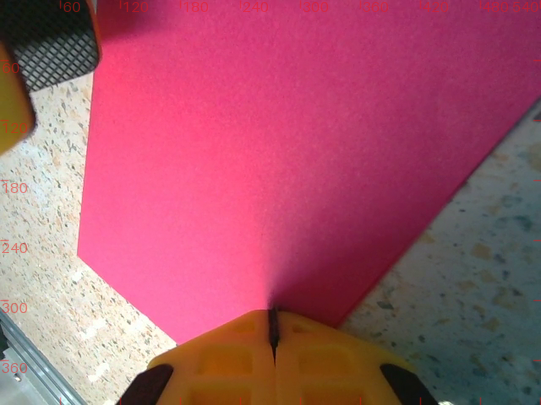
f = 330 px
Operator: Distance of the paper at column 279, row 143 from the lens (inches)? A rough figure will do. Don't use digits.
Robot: three inches
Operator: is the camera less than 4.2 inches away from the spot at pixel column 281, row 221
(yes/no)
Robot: yes
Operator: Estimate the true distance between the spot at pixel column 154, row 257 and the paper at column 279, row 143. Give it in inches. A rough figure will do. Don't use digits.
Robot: three inches
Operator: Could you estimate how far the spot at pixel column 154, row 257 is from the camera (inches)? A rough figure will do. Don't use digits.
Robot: five inches
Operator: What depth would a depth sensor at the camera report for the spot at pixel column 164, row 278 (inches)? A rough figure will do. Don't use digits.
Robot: five inches
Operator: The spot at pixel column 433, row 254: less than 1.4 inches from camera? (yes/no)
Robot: no
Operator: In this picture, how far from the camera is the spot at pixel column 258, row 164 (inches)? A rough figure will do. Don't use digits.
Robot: three inches
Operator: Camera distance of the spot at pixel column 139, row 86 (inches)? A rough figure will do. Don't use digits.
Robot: four inches
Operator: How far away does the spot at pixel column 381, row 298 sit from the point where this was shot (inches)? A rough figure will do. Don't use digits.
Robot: three inches
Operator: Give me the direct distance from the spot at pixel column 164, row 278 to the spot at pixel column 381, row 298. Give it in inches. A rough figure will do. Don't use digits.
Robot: three inches
